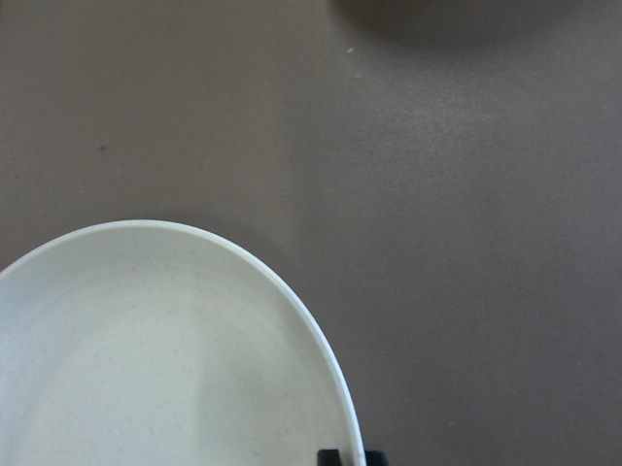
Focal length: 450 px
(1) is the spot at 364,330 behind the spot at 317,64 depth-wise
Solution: no
